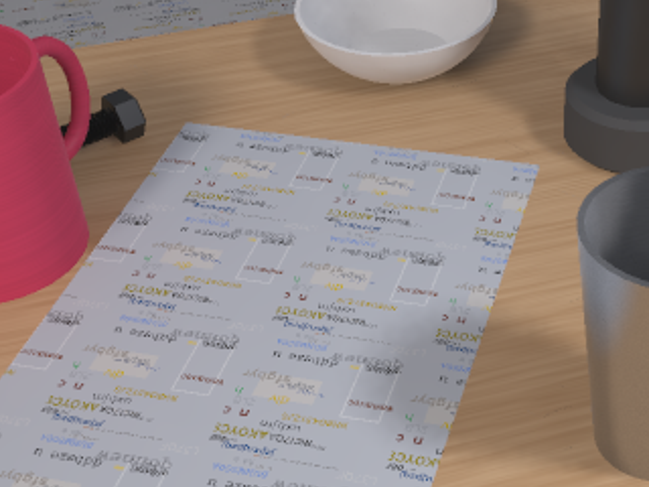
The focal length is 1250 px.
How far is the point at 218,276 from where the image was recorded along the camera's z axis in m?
0.639

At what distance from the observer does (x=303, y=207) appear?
67.8 centimetres

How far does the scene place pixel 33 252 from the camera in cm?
63.2

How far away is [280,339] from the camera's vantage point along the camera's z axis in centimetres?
59.7

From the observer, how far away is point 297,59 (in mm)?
801

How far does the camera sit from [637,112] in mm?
660

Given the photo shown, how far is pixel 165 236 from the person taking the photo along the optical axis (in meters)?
0.669

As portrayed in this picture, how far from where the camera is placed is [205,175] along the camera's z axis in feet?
2.329
